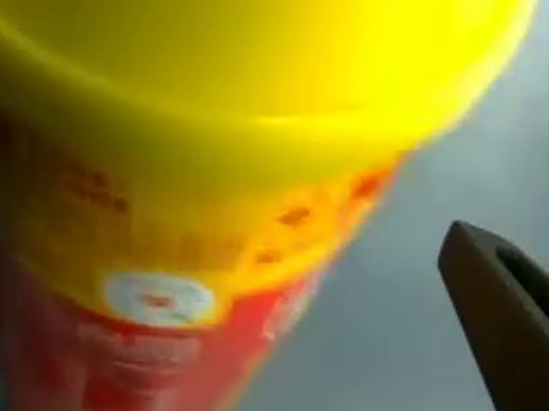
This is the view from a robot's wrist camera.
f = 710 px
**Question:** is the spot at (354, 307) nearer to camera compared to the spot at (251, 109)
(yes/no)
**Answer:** No.

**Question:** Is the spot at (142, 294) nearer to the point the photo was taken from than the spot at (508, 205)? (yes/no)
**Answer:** Yes.

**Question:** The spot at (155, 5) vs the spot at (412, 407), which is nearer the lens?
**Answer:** spot at (155, 5)

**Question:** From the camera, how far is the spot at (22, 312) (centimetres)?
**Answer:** 12

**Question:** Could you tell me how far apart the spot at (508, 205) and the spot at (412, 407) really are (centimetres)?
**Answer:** 12

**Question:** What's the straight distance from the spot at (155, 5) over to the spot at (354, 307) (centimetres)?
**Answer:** 25

